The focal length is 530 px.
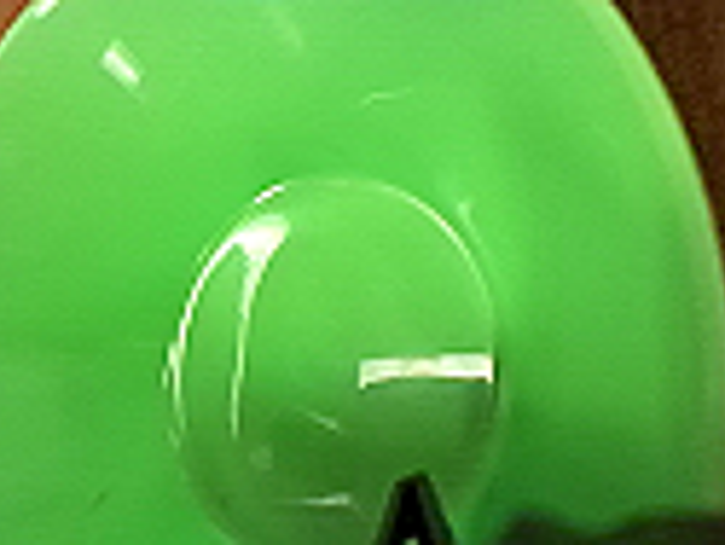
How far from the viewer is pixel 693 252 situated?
0.065 meters

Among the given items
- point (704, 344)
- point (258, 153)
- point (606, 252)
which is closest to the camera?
point (704, 344)

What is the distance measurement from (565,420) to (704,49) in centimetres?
8.8

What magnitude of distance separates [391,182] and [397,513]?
0.378ft

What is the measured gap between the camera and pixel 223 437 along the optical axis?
202 millimetres

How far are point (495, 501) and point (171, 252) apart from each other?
143mm

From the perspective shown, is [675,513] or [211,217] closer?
[675,513]

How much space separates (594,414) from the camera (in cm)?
9.4

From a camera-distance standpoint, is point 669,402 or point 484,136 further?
point 484,136

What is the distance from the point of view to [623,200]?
0.079 metres

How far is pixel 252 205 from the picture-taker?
0.664 ft

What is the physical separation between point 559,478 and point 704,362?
0.050 meters

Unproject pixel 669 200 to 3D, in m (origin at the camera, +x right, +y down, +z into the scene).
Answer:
(0.041, -0.010, 0.068)

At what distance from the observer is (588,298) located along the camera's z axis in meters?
0.097

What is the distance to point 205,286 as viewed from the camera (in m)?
0.207

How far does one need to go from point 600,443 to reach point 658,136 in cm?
5.4

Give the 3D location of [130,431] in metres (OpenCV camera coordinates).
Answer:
(-0.085, 0.059, 0.197)

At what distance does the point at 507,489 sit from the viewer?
0.125 metres

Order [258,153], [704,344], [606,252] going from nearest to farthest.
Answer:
[704,344]
[606,252]
[258,153]

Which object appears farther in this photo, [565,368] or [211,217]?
[211,217]

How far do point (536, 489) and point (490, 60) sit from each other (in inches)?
3.52

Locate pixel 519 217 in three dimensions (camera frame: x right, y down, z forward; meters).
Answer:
(0.036, -0.013, 0.119)

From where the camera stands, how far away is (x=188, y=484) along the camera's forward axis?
0.203 metres
